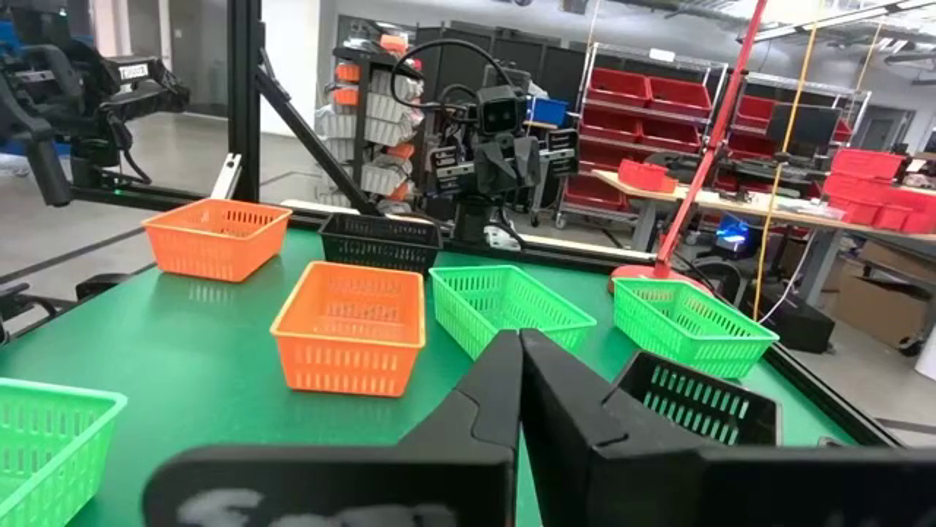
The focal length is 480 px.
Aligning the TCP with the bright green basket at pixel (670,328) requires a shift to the right.
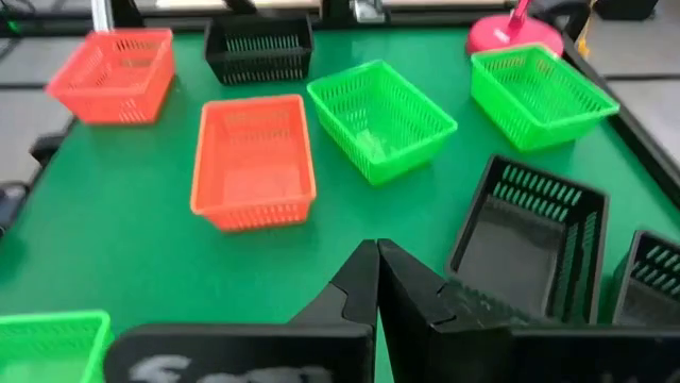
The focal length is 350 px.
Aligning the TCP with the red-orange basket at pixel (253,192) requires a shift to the left.
